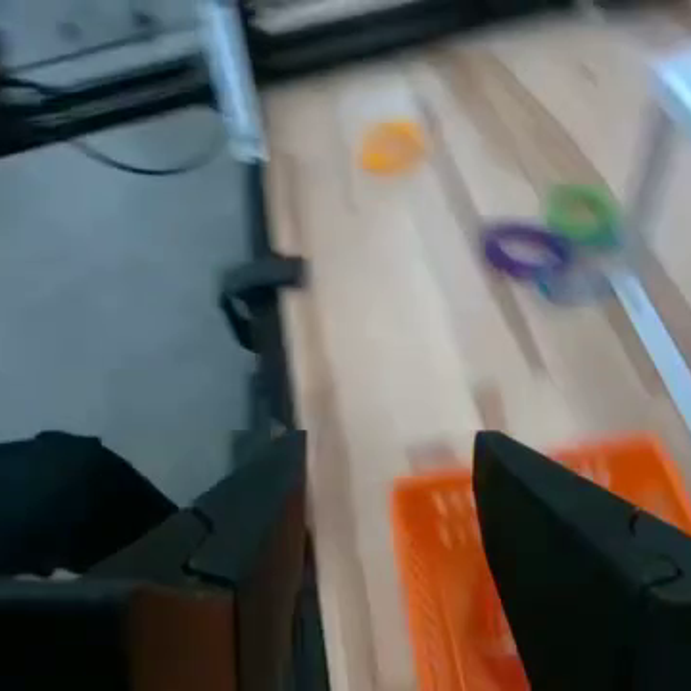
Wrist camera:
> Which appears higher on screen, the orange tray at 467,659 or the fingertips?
The fingertips are higher in the image.
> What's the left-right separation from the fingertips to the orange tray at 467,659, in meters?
About 0.047 meters right, I think.
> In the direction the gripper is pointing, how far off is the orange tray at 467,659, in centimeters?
Roughly 10.5 centimeters ahead of the tips.
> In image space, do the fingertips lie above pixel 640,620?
Yes.
